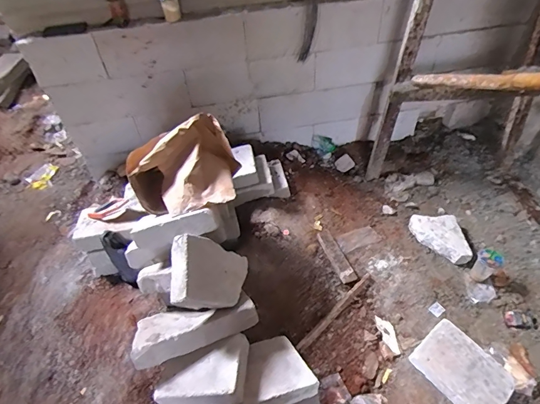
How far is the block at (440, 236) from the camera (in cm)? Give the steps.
Opposite edges: (410, 217), (472, 256)
Physical size ≈ 32.5 cm
Apparent size = √((472 - 410)² + (256 - 217)²) = 73 px
Focal length ≈ 380 px
Depth = focal length · physical size / apparent size = 380 · 32.5 / 73 = 169.2 cm
